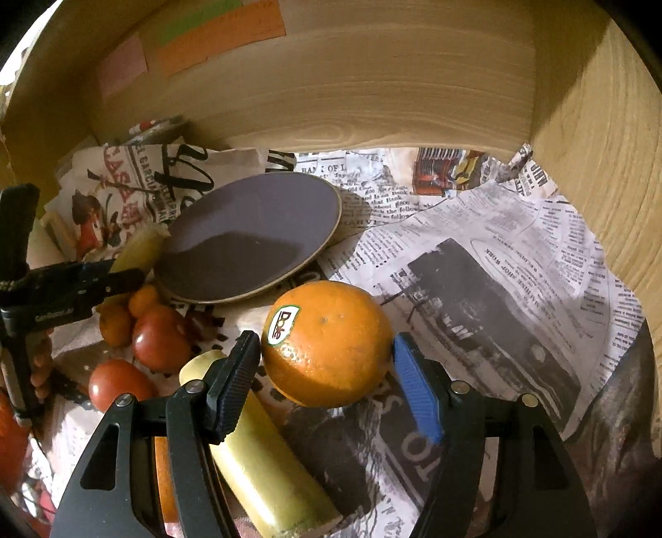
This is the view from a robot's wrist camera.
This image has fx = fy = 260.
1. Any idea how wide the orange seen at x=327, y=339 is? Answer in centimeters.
My estimate is 5.8 cm.
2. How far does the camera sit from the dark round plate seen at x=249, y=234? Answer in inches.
Roughly 9.4 in from the viewpoint.
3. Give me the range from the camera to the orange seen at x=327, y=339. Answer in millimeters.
103 mm or so.
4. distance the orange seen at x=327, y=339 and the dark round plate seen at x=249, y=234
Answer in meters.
Best guess: 0.166 m.
